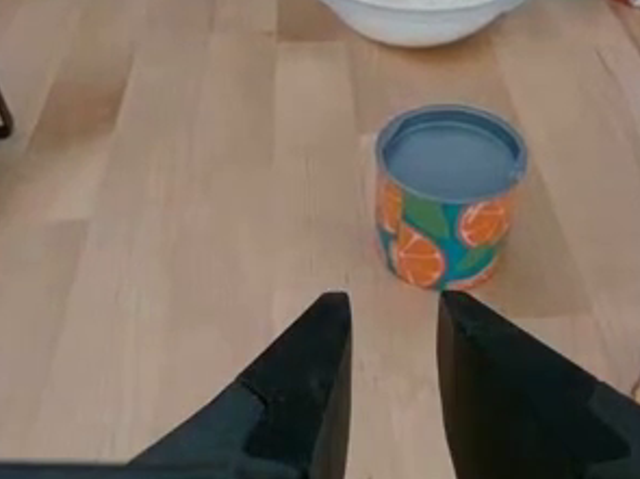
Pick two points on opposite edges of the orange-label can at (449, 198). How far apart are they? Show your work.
Actual size ≈ 5.8 cm
Edge pixels: (374, 198), (510, 198)
Size in pixels = 510 - 374 = 136 px
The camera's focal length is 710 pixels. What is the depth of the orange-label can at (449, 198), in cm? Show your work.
Distance = focal length * actual size / size in pixels = 710 * 5.8 / 136 = 30.3 cm
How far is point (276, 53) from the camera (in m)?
0.460
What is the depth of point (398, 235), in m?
0.306
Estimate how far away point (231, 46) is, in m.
0.467
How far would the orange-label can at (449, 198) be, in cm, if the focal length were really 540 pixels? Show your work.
Distance = focal length * actual size / size in pixels = 540 * 5.8 / 136 = 23.0 cm
